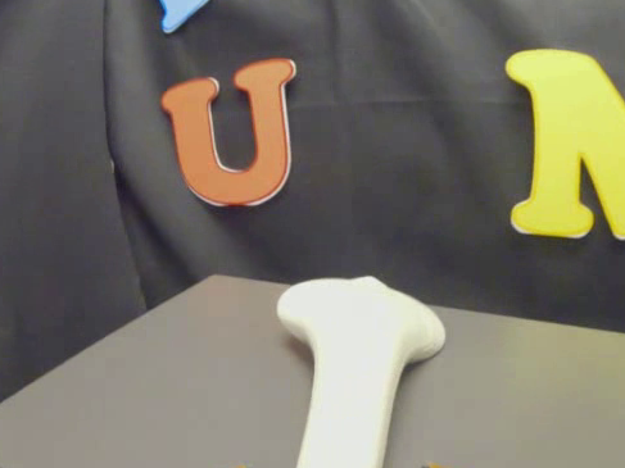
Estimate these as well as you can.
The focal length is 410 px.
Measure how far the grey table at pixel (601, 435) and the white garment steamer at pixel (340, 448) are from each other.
roughly 0.154 m
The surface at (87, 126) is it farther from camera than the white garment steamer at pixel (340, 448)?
Yes
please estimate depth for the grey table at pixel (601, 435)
Somewhere near 0.160 m.
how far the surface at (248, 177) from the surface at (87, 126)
I'd say 0.382 m.
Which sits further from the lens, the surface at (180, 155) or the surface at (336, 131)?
The farther one is the surface at (180, 155).
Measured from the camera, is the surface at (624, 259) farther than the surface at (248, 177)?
No
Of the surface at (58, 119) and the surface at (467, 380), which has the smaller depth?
The surface at (467, 380) sits closer.
